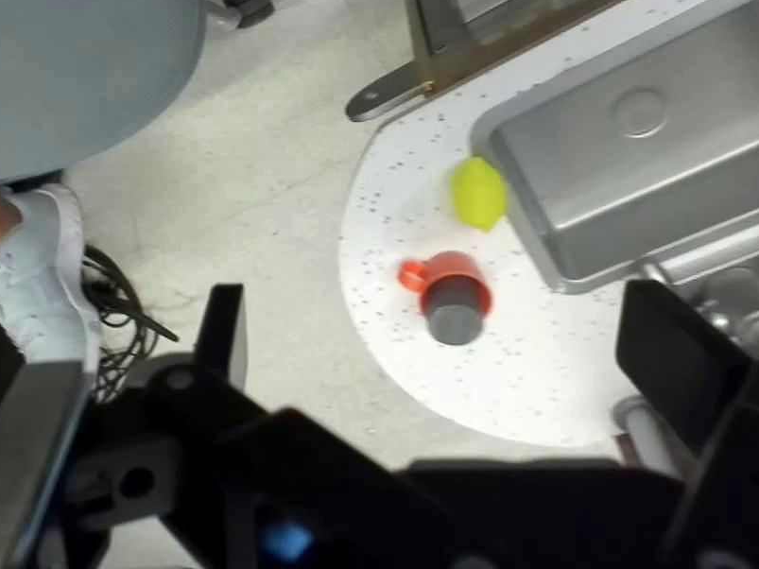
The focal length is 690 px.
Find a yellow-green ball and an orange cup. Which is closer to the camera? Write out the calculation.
Yellow-green ball: pixel (478, 193), depth ≈ 50.4 cm
Orange cup: pixel (446, 266), depth ≈ 56.6 cm
Comparison: 50.4 < 56.6
Closer to the camera: yellow-green ball
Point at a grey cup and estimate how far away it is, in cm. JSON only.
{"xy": [454, 325], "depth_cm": 52.4}
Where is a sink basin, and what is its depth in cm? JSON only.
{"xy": [667, 116], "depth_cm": 56.5}
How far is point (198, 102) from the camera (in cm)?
114.5
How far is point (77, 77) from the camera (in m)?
0.638
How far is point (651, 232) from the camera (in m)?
0.575
